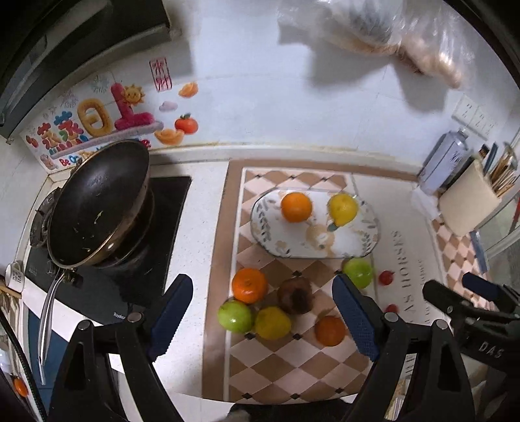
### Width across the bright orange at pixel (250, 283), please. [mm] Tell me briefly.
Width-wise, the bright orange at pixel (250, 283) comes in at 59mm.

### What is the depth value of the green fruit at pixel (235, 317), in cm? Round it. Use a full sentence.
Seen from the camera, the green fruit at pixel (235, 317) lies at a depth of 28cm.

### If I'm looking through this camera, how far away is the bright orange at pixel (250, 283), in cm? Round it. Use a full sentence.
From the viewpoint of this photo, the bright orange at pixel (250, 283) is 31cm away.

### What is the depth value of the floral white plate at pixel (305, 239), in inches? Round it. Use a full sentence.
The camera sees the floral white plate at pixel (305, 239) at a depth of 15in.

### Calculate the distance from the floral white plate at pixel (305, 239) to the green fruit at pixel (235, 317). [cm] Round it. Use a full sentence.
The distance separating the floral white plate at pixel (305, 239) and the green fruit at pixel (235, 317) is roughly 20cm.

